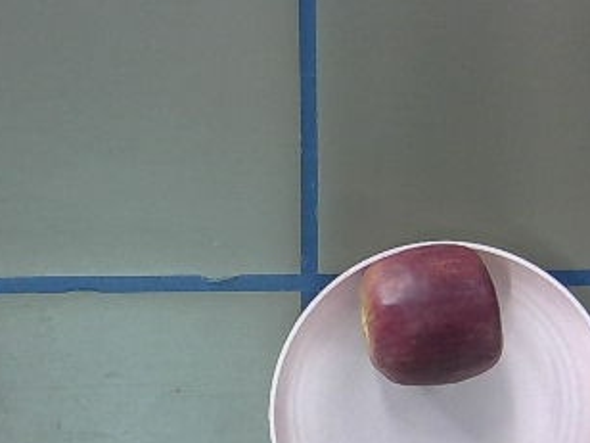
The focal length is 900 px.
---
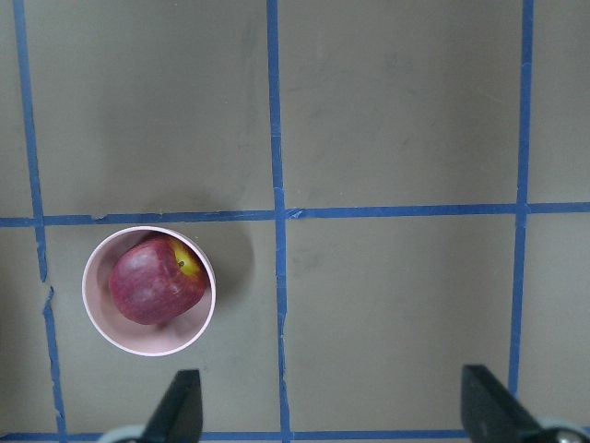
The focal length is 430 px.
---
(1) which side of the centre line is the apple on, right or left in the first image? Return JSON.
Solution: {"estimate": "right"}
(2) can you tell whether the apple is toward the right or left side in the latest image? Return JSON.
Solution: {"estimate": "left"}
